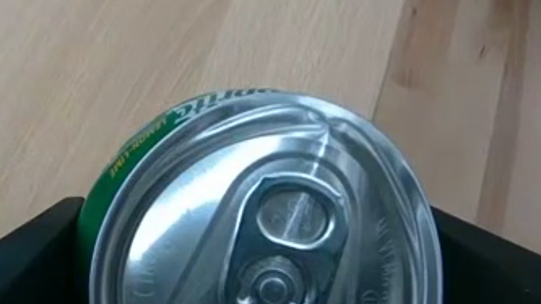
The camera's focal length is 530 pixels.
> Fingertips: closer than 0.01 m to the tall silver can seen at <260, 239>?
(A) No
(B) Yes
(A) No
